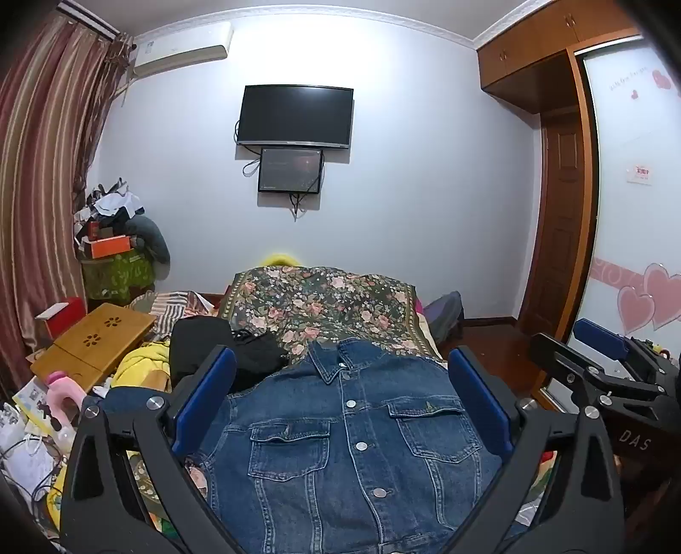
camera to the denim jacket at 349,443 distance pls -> 0.33 meters
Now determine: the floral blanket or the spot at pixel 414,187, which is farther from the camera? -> The spot at pixel 414,187
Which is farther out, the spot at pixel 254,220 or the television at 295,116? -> The spot at pixel 254,220
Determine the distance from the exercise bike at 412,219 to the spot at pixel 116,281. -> Not in the image
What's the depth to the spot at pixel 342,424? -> 0.38 meters
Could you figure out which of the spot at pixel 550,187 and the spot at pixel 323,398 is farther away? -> The spot at pixel 550,187
